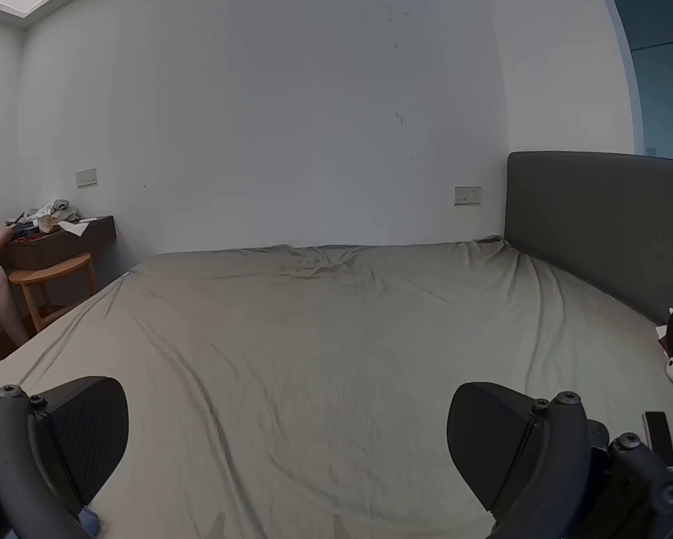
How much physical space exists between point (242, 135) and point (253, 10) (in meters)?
0.695

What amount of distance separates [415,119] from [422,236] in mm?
602

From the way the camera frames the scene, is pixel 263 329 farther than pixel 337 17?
No

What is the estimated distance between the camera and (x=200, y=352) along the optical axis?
0.613 m

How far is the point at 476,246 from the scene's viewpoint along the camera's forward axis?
1412 millimetres

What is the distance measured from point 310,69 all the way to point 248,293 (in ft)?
3.542

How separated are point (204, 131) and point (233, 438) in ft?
4.376

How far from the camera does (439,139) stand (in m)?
1.319

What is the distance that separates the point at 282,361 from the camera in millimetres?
610

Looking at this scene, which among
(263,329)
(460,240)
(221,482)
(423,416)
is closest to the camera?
(221,482)

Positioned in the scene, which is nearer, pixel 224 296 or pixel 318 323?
pixel 318 323

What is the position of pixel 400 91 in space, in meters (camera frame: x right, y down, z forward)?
(0.350, -0.864, 1.221)

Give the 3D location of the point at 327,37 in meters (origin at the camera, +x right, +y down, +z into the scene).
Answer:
(0.001, -1.126, 1.091)

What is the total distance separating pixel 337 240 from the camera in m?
1.442

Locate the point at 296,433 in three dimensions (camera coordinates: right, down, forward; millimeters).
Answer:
(-56, 273, 425)

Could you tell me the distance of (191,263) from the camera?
120.9 cm

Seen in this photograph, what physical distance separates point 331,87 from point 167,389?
4.476 ft

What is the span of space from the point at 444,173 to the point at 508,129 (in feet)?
1.694

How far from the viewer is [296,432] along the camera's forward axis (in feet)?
1.399

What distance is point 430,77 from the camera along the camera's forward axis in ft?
3.952

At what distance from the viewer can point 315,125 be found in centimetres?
124.2

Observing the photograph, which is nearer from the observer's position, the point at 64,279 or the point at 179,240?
the point at 64,279

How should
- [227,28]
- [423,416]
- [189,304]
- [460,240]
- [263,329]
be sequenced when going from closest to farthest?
[423,416]
[263,329]
[189,304]
[227,28]
[460,240]
